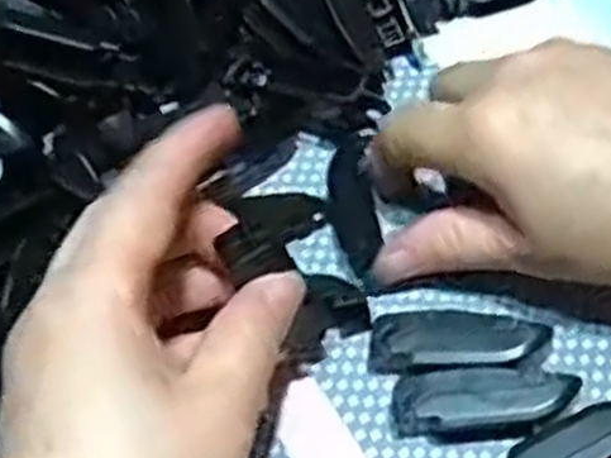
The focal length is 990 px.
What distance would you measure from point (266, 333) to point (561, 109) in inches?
3.96

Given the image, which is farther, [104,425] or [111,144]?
[111,144]

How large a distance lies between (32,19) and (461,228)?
0.504 ft

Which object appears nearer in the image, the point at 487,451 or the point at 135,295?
the point at 135,295

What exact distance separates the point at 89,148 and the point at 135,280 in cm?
10.6

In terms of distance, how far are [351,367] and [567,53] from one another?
119 millimetres

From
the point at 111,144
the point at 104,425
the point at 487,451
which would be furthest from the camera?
the point at 111,144

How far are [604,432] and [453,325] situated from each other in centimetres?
5.6

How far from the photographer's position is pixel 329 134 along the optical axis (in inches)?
14.40

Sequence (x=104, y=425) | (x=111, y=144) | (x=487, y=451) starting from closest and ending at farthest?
(x=104, y=425) → (x=487, y=451) → (x=111, y=144)

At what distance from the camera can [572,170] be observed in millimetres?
263

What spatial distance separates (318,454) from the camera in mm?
303

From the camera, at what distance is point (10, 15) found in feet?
1.090

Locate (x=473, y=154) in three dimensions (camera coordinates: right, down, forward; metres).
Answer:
(0.048, -0.021, 0.277)

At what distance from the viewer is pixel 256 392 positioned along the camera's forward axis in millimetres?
246

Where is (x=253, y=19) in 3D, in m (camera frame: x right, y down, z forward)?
(-0.018, -0.077, 0.367)

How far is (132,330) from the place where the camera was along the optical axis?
0.237 meters

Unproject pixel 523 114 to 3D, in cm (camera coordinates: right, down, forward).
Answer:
(6.1, -3.2, 27.0)

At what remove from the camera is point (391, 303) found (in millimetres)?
324

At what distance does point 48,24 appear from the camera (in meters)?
0.335

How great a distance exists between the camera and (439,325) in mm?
302

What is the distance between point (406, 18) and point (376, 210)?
0.081 meters
